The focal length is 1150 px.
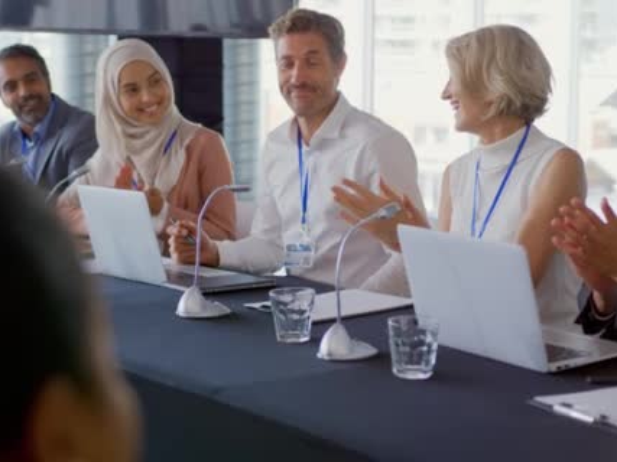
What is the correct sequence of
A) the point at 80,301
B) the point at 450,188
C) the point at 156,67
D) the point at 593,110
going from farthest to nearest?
the point at 593,110
the point at 156,67
the point at 450,188
the point at 80,301

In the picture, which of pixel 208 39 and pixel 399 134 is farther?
pixel 208 39

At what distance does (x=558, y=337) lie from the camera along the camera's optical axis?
7.40 feet

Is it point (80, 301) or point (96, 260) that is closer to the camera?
point (80, 301)

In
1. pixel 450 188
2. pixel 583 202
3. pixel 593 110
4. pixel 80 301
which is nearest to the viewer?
pixel 80 301

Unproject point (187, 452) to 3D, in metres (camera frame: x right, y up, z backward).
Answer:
(-0.21, -0.39, -2.05)

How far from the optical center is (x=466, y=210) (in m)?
3.01

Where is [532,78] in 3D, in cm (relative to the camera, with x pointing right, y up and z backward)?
(57, 39, -290)

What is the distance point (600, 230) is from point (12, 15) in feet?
9.58

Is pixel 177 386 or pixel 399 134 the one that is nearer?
pixel 177 386

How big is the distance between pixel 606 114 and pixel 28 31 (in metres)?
4.57

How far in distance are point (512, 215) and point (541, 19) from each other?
17.1ft

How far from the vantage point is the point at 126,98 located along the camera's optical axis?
3.96 meters

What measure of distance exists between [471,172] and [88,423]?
2.68 meters

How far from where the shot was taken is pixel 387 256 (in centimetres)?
339

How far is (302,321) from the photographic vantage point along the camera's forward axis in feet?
7.55

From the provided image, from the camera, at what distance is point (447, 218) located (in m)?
3.12

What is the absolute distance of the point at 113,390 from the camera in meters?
0.41

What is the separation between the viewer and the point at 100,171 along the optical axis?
13.4ft

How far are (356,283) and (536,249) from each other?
2.50ft

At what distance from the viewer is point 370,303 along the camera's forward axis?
2.64 metres

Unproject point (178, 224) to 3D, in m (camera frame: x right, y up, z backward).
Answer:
(-0.36, 0.02, -3.18)

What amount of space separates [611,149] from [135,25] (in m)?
4.41
